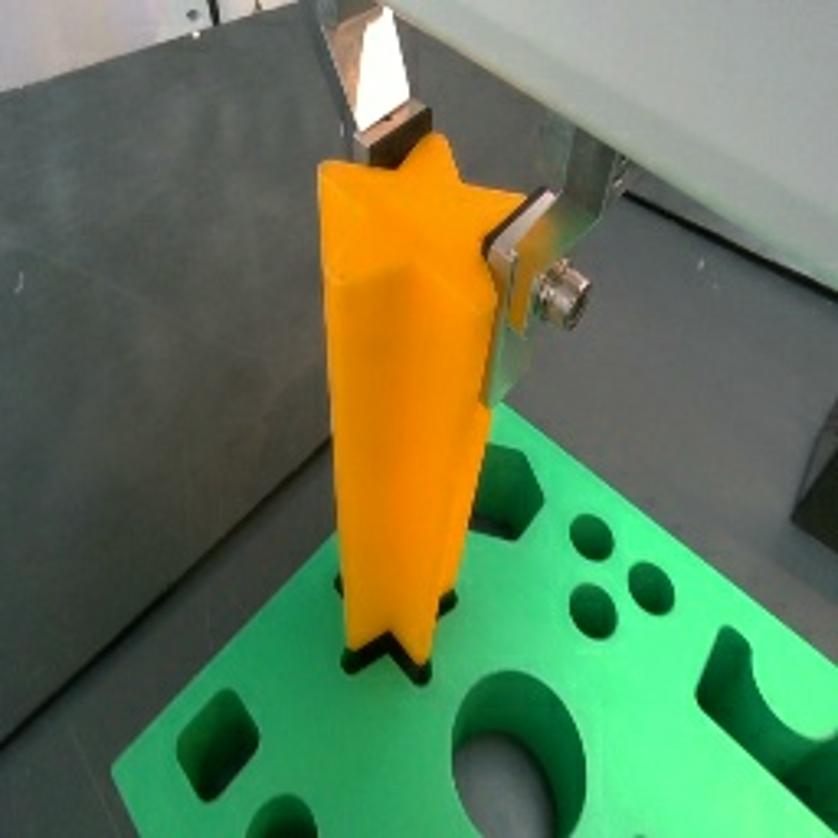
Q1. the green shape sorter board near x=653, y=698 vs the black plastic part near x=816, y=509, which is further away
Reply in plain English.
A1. Comparing the green shape sorter board near x=653, y=698 with the black plastic part near x=816, y=509, the object at greater depth is the black plastic part.

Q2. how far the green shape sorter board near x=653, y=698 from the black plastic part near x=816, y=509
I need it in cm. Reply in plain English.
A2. The direct distance between the green shape sorter board near x=653, y=698 and the black plastic part near x=816, y=509 works out to 18.5 centimetres.

